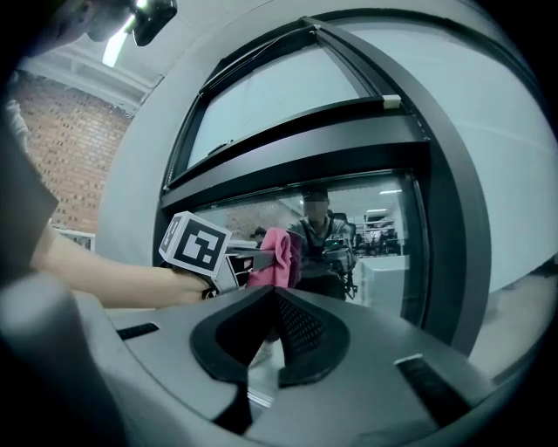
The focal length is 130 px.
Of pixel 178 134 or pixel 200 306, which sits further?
pixel 178 134

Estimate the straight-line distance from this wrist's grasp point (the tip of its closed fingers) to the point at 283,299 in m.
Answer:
0.022

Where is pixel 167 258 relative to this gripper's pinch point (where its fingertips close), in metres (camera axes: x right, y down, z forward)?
(-0.114, -0.012, 0.014)

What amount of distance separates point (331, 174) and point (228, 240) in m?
0.232

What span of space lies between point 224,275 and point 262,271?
0.314 feet

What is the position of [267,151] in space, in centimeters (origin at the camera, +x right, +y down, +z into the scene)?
(-1.8, -14.2, 24.5)

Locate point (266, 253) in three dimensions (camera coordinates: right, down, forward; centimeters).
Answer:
(-1.8, 5.7, 23.7)

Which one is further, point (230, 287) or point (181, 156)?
point (181, 156)

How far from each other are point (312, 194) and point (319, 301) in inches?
10.66

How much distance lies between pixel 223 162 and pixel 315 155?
23.4 cm

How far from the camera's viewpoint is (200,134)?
0.598m

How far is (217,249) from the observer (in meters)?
0.155

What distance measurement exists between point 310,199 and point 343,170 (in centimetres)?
10.4

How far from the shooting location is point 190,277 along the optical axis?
15.1 centimetres

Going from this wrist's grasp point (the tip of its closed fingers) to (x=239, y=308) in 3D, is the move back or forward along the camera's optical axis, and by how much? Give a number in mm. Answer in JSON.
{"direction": "back", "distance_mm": 38}

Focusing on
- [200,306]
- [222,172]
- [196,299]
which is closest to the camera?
[200,306]

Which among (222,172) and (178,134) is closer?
(222,172)

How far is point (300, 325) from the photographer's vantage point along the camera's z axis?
0.231 ft

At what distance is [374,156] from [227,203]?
1.399 feet

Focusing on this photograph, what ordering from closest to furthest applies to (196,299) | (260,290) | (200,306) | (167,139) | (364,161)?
(200,306) < (260,290) < (196,299) < (364,161) < (167,139)

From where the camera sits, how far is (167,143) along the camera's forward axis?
53.1 cm

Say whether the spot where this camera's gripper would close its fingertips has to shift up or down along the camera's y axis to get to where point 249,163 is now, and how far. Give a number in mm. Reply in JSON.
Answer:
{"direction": "up", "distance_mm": 177}

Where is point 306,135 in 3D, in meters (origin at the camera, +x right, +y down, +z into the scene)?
(0.055, -0.158, 0.211)

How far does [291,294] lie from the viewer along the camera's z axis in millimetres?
90

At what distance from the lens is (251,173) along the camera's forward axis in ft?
0.849

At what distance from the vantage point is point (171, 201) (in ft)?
1.483

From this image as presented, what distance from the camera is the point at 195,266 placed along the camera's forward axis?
0.137 meters
